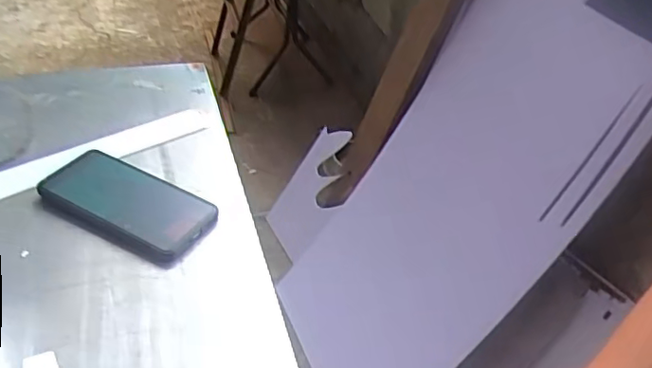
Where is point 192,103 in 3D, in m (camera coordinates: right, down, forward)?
(-0.167, -0.101, 0.769)

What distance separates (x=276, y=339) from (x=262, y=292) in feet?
0.153

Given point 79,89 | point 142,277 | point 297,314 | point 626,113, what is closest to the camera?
point 142,277

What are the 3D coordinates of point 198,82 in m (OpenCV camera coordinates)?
(-0.164, -0.129, 0.786)

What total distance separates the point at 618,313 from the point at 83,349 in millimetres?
873

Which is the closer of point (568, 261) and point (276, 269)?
point (568, 261)

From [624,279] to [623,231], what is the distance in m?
0.096

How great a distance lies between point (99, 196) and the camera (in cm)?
56.9

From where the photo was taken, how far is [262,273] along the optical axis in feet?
1.738

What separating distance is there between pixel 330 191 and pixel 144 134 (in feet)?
2.925

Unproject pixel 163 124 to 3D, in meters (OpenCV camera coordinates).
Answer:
(-0.185, -0.068, 0.699)

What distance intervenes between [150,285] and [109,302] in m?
0.034

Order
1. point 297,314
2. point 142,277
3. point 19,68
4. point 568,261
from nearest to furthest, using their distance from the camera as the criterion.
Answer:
point 142,277 < point 568,261 < point 297,314 < point 19,68

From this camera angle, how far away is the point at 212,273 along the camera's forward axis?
528mm

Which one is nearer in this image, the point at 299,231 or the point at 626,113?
the point at 626,113

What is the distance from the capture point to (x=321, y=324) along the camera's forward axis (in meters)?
1.533

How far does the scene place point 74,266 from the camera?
1.707ft

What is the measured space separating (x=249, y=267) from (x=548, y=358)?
76.5 cm

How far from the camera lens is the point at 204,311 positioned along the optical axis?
1.633 feet

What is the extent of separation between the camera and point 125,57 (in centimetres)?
276.8

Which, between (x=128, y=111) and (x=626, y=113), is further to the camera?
(x=626, y=113)

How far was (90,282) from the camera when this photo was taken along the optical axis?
0.512 metres

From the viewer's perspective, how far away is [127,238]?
551mm
